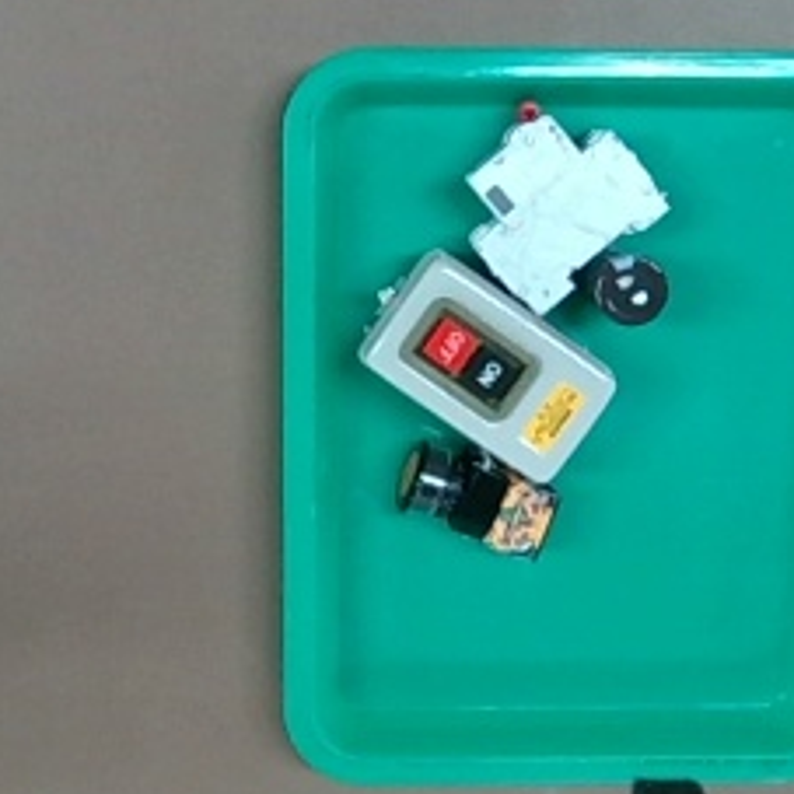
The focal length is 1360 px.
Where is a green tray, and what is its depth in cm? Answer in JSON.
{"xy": [680, 641], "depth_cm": 63.2}
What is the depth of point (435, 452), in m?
0.596
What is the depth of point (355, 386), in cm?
61.1
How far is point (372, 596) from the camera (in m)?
0.628
